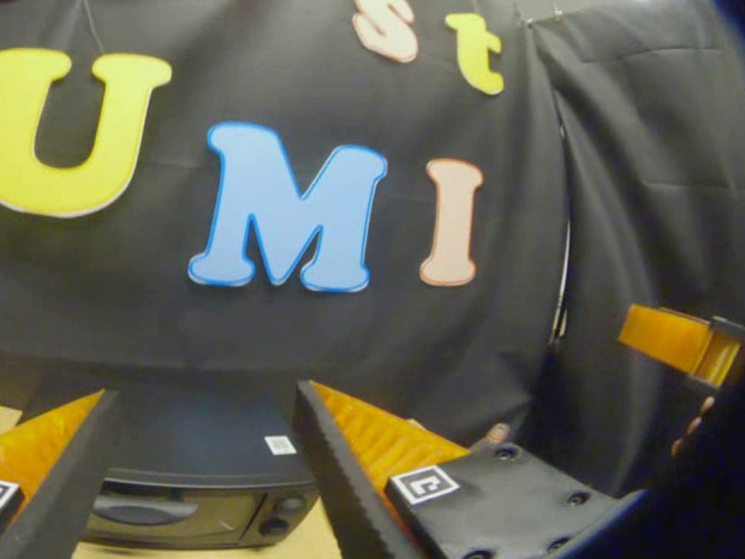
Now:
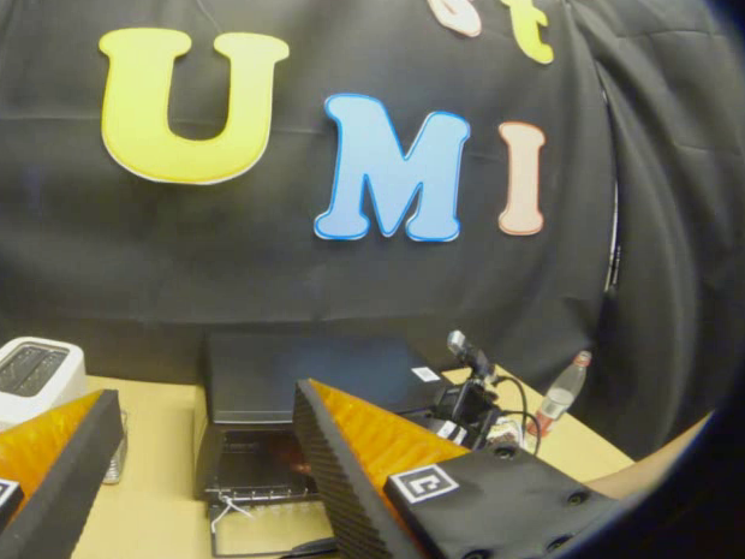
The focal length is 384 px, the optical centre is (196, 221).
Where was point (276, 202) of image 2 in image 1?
[152, 240]
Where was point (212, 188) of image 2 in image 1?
[75, 221]
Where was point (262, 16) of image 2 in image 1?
[154, 37]
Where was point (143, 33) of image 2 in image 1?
[27, 54]
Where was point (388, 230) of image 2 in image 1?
[278, 277]
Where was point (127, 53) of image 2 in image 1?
[7, 75]
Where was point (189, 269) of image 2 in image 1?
[49, 303]
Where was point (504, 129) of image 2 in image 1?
[433, 167]
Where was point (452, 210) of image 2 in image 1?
[359, 257]
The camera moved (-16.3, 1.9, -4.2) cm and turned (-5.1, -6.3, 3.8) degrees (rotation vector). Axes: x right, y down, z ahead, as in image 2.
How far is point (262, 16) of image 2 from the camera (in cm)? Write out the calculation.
Match in image 1: (154, 37)
Lens distortion: too large to triangulate
Depth ≈ 63.3 cm
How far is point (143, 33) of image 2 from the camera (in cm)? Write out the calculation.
Match in image 1: (27, 54)
Lens distortion: too large to triangulate
Depth ≈ 62.2 cm
